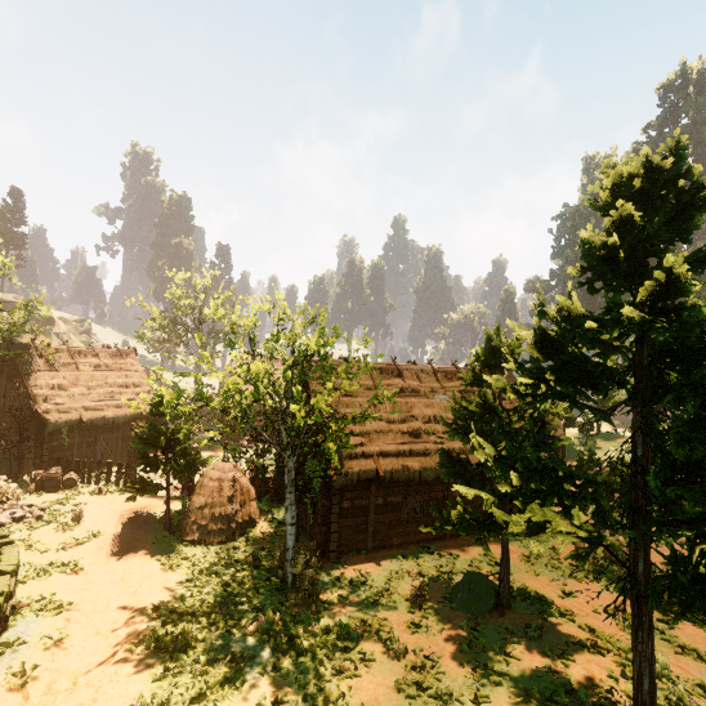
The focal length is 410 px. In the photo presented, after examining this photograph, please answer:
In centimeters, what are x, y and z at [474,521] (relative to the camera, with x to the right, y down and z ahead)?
(361, 499, 1207)

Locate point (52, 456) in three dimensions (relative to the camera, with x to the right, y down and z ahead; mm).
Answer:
(-17778, 6211, 24696)

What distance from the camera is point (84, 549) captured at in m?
17.1

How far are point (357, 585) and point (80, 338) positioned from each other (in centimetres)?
7370

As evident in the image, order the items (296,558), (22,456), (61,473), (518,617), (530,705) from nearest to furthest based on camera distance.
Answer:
(530,705)
(518,617)
(296,558)
(61,473)
(22,456)

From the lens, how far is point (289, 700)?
9682 mm

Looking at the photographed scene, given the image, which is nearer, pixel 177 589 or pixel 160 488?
pixel 177 589

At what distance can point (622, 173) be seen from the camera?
7.53 m

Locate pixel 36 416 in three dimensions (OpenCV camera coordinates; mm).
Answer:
(-18299, 3764, 24204)

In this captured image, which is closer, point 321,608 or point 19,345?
point 321,608

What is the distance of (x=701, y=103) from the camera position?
69.9m

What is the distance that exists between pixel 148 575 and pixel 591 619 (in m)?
15.5

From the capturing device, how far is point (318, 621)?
12635 mm

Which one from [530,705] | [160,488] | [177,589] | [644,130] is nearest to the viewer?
[530,705]

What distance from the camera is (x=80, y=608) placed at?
43.3ft

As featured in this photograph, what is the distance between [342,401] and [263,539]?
6820 mm

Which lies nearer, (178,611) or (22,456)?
(178,611)

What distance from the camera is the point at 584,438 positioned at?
45.6 metres

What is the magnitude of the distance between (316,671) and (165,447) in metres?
11.0

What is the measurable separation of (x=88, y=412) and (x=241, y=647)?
20.6 meters

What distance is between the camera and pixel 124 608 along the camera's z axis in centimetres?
1345

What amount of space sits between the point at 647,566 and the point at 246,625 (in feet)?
35.2

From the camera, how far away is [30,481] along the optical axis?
22117 mm
